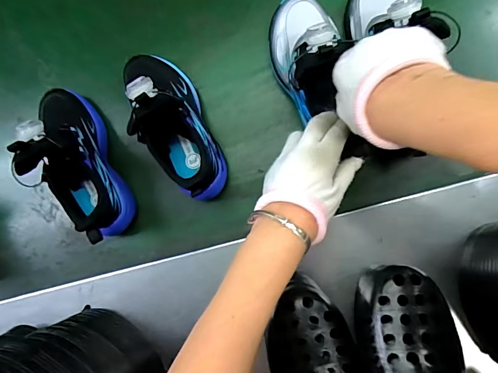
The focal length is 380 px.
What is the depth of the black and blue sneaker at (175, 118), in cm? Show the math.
Edges: (138, 54), (200, 200)
Actual size across the line of sight ≈ 18.4 cm
Apparent size = √((200 − 138)² + (200 − 54)²) = 159 px
Distance from the camera = focal length × actual size / apparent size = 380 × 18.4 / 159 = 44.0 cm
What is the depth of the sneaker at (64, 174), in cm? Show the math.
Edges: (14, 141), (124, 231)
Actual size across the line of sight ≈ 16.7 cm
Apparent size = √((124 − 14)² + (231 − 141)²) = 142 px
Distance from the camera = focal length × actual size / apparent size = 380 × 16.7 / 142 = 44.7 cm
